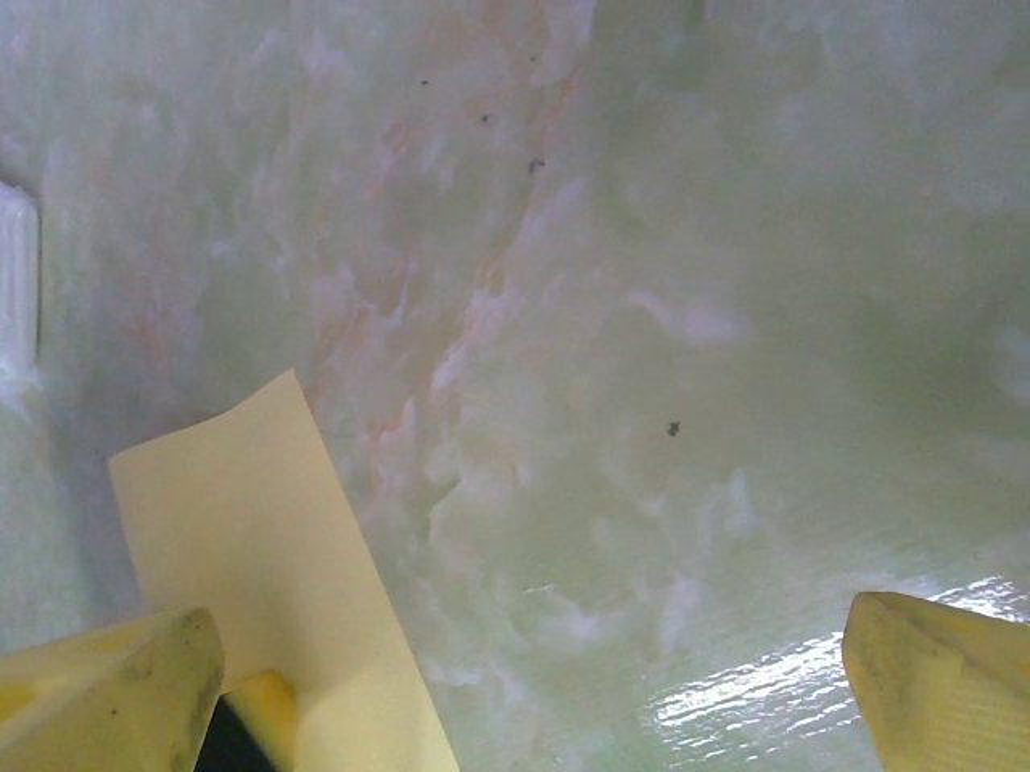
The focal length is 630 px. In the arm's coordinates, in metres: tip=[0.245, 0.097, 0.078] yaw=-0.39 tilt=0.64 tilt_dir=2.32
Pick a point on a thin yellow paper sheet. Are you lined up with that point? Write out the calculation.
Thin yellow paper sheet: at (242, 526)
Where the gripper would land if it went straight down: (688, 495)
Gap right in the image ≈ -0.180 m
Gap up in the image ≈ -0.045 m
Image right, in the arm's axes = (cos(yaw), sin(yaw)) = (cos(-0.39), sin(-0.39)) = (0.925, -0.380)
Image up, in the arm's axes = (-sin(yaw), cos(yaw)) = (0.380, 0.925)
Move = gap right × image right + gap up × image up = -0.180 × (0.925, -0.380) + (-0.045) × (0.380, 0.925) = (-0.184, 0.027) m
New position = tip + move = (0.245, 0.097) + (-0.184, 0.027) = (0.061, 0.124) m
Length of the move = √((-0.184)² + 0.027²) = 0.186 m
Lined up (within 0.02 m)? 0.186 ≥ 0.02, so no
